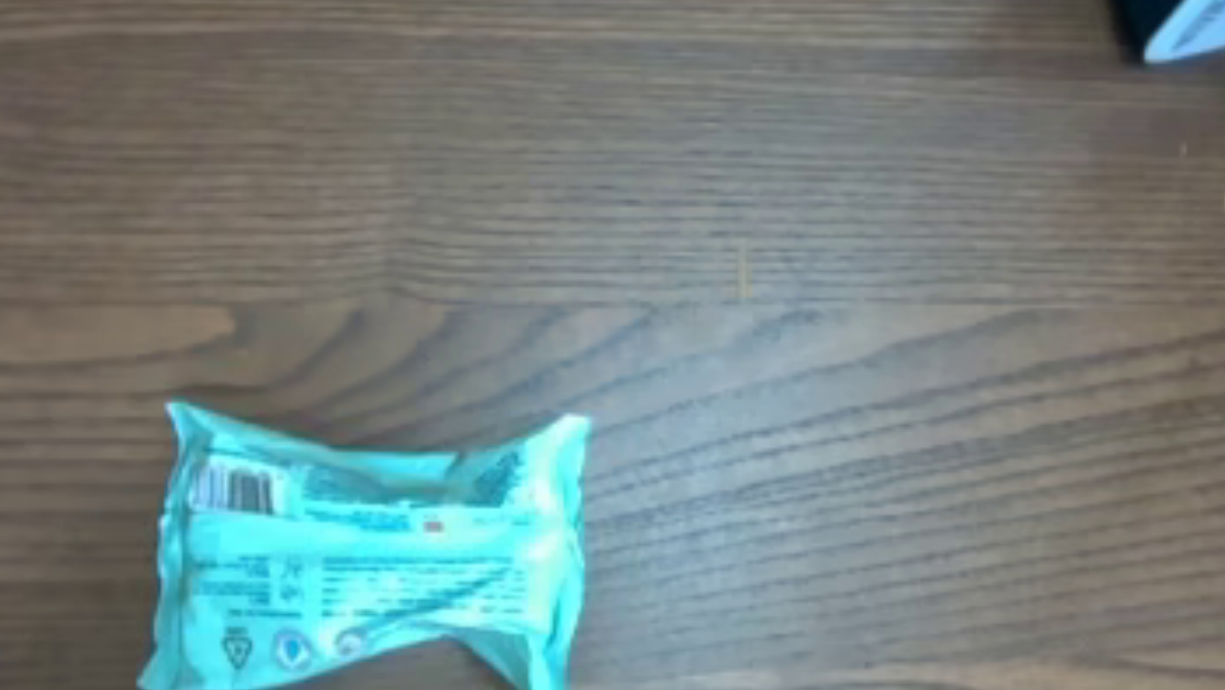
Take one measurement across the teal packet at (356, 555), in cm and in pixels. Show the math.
True span ≈ 12.3 cm
Opposite edges: (160, 549), (583, 564)
Apparent span = √((583 − 160)² + (564 − 549)²) = 423 px
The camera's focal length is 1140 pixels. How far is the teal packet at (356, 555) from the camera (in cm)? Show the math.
Depth = focal length × true span / apparent span = 1140 × 12.3 / 423 = 33.1 cm
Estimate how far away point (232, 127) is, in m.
0.35
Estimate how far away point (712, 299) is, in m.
0.37
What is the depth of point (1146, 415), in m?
0.40
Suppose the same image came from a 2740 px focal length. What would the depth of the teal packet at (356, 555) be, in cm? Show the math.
Depth = focal length × true span / apparent span = 2740 × 12.3 / 423 = 79.7 cm
